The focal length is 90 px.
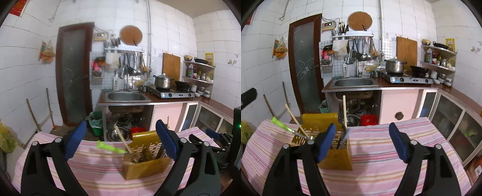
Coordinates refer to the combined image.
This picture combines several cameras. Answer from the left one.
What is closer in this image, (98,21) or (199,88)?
(98,21)

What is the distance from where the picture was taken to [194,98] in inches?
46.80

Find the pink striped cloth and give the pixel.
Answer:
(98,169)

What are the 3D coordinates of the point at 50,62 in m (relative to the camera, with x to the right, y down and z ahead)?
(-1.214, -0.571, 1.200)

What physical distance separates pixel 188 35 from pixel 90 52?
211.2 cm

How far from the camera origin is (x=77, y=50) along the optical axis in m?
1.238

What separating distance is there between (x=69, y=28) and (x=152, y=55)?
4.887 ft

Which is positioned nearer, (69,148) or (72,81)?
(69,148)

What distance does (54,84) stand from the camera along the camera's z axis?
1.326 metres

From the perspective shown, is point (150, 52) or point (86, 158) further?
point (150, 52)

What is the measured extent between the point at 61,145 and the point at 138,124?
4.716 feet

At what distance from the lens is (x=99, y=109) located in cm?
154.4

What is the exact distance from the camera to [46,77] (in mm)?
1257

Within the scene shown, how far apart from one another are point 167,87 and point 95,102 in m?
1.132

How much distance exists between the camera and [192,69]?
1354 mm

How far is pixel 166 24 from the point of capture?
123.3 centimetres

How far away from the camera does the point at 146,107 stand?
118.9 centimetres

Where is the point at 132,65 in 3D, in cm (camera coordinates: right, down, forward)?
(18.0, -44.8, 132.5)
